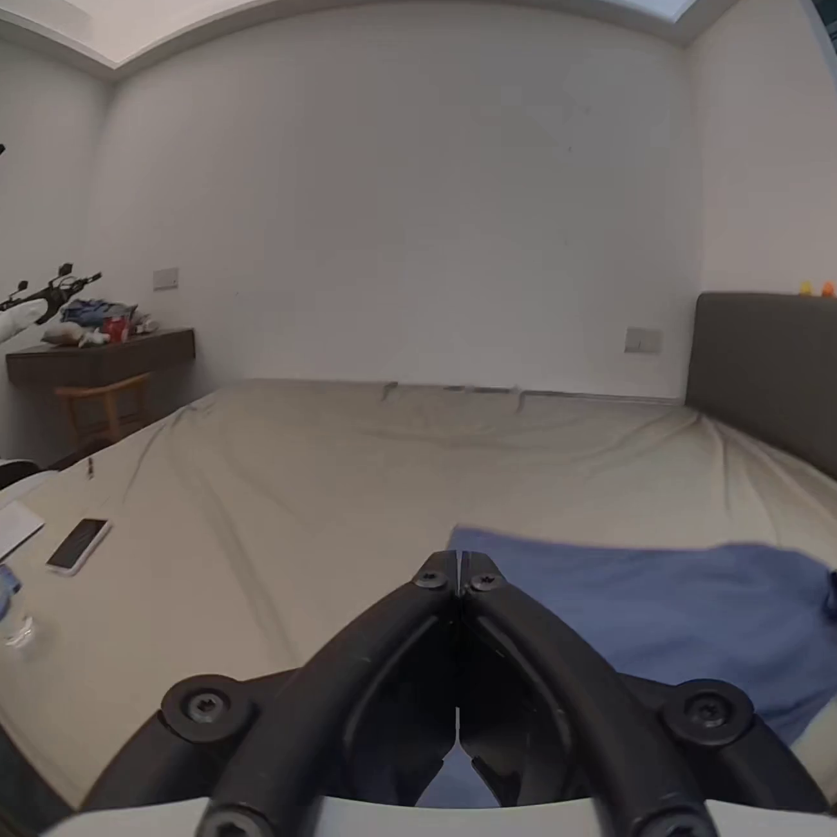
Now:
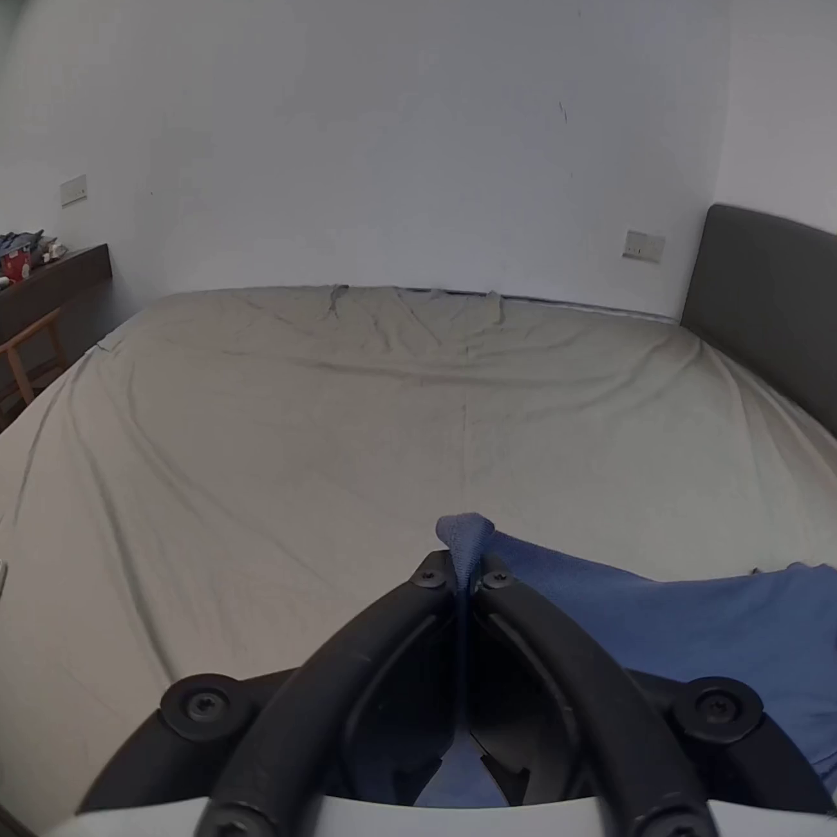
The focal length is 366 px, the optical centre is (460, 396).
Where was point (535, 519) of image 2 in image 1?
[524, 521]
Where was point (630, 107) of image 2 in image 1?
[618, 221]
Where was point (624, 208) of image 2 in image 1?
[621, 308]
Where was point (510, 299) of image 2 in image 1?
[530, 394]
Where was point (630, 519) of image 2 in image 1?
[599, 525]
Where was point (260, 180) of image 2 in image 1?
[327, 293]
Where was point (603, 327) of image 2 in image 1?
[607, 410]
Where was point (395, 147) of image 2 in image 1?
[433, 270]
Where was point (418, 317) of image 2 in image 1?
[452, 406]
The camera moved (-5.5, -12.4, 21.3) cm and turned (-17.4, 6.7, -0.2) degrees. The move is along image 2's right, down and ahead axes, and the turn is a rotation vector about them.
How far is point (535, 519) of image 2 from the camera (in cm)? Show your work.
In image 1: (524, 521)
Lens distortion: small
Without the rotation = (524, 521) rotated by (17.4, -6.7, 0.2) degrees = (478, 405)
Shift in y = 405 - 519 = -114 px
Pixels from centre = 405 - 396 = 9 px
Depth = (focal length * move down - pixels from centre * move ahead) / shift = (366 * (-12.4) - 9 * 21.3) / (-114) = (-4538.4 - 191.7) / (-114) = -4730.1 / (-114) = 41.5 cm
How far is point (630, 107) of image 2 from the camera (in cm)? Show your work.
In image 1: (618, 221)
Lens distortion: too large to triangulate
Estimated depth ≈ 88.4 cm
